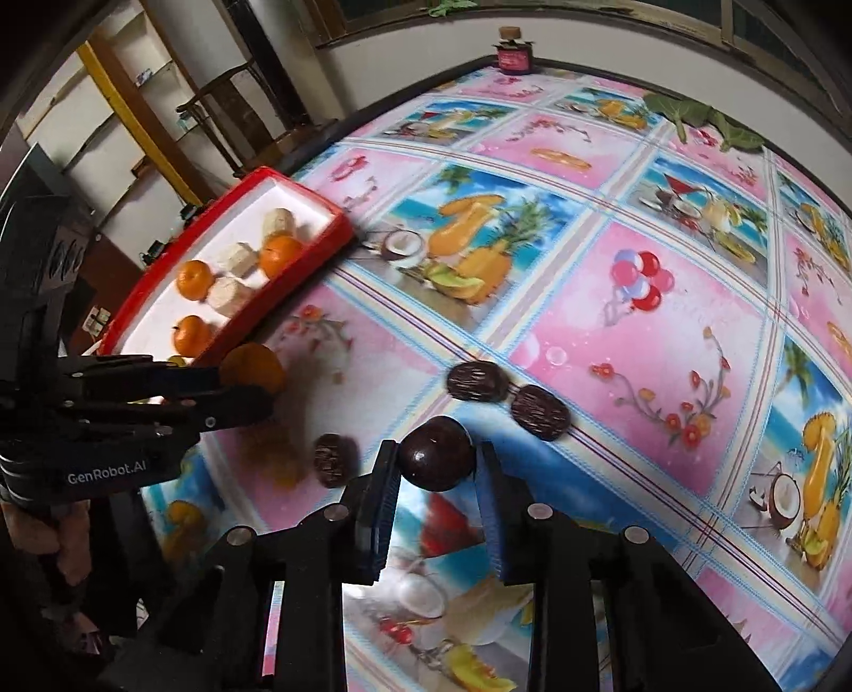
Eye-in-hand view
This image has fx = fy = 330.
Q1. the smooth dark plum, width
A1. 2.8 cm

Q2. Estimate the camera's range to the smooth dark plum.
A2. 11.0 cm

